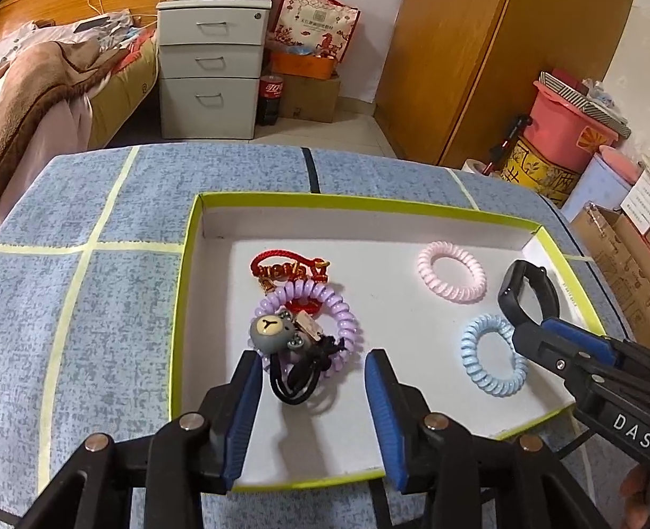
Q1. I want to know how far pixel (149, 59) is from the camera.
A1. Approx. 83.6 cm

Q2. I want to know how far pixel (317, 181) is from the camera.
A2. Approx. 25.2 cm

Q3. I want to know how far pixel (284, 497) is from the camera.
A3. Approx. 11.1 cm

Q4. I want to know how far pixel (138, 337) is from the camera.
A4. Approx. 14.2 cm

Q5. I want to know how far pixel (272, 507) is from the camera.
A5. Approx. 10.6 cm

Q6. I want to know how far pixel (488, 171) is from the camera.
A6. Approx. 98.3 cm

